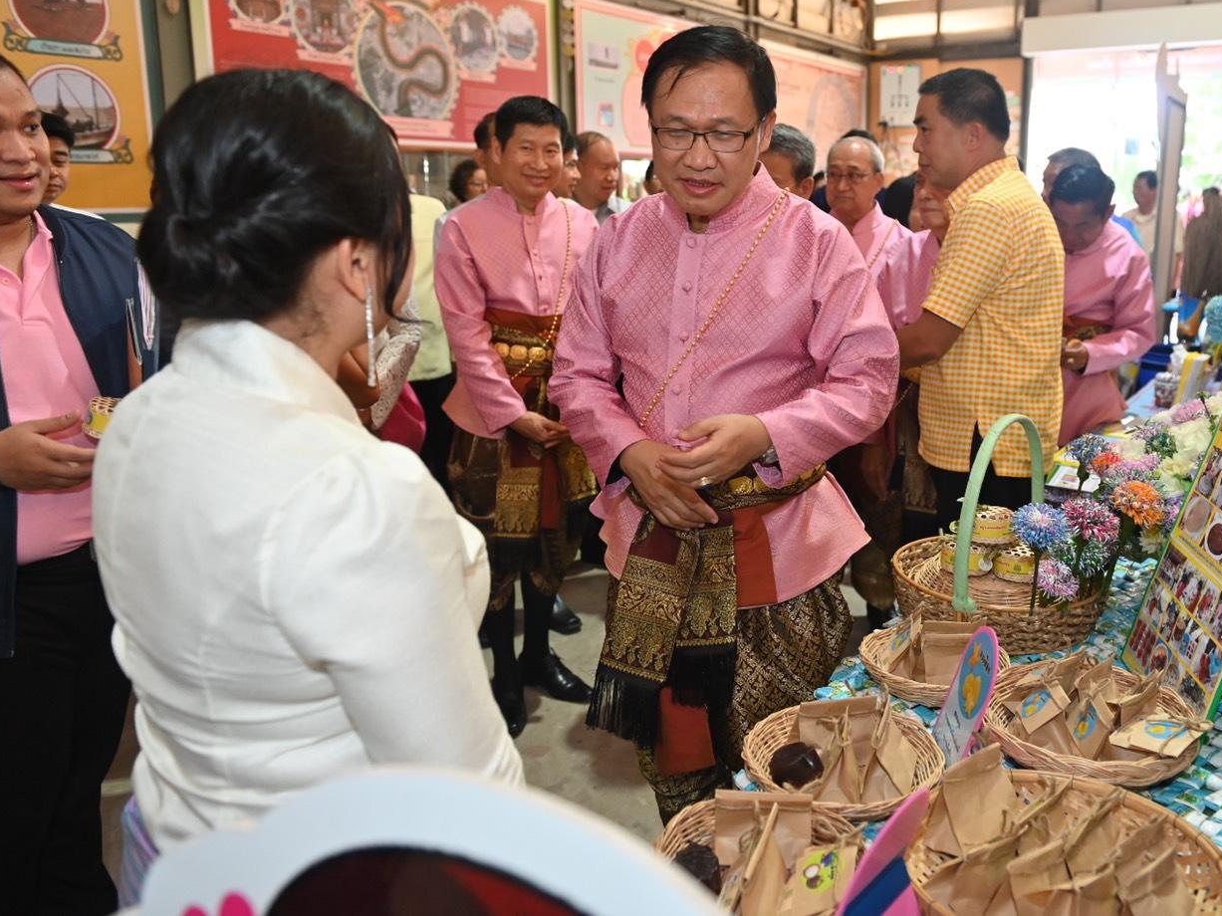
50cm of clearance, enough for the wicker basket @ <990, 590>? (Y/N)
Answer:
Y
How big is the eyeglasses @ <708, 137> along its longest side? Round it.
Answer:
approx. 13cm
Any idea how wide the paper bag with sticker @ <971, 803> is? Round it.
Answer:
approx. 8cm
